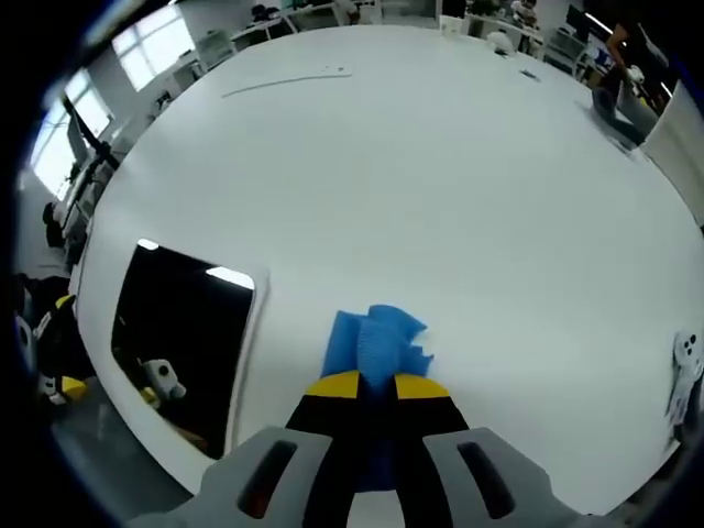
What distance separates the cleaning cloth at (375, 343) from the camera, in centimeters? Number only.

10.7

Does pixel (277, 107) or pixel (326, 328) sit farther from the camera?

pixel (277, 107)

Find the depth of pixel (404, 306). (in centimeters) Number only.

14.6

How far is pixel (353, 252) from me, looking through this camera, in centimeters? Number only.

16.2

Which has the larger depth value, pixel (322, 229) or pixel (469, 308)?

pixel (322, 229)

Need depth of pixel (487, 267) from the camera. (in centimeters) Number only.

15.0

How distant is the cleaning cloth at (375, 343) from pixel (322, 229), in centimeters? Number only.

9.9

